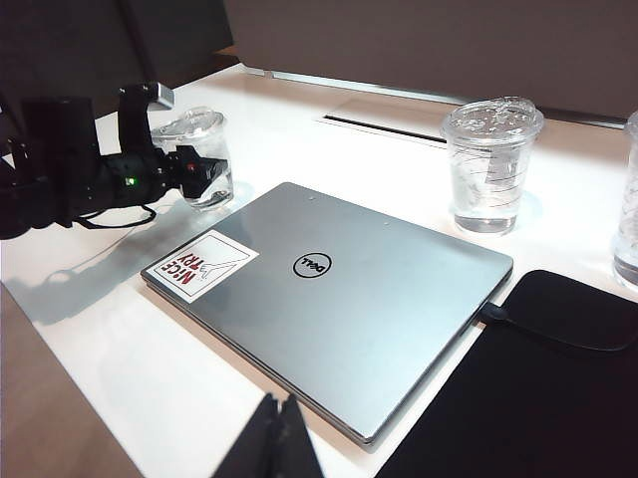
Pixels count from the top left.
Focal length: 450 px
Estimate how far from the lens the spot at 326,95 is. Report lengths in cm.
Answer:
Close to 95.5 centimeters.
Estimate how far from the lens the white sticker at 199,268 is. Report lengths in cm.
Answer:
Close to 49.0 centimeters.
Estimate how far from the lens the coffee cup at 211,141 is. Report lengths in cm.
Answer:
Close to 54.2 centimeters.
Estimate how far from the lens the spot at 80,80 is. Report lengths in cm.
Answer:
Close to 209.0 centimeters.
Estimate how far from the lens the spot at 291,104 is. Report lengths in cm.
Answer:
Close to 94.0 centimeters.
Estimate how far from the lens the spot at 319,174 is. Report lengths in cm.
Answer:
Close to 66.9 centimeters.
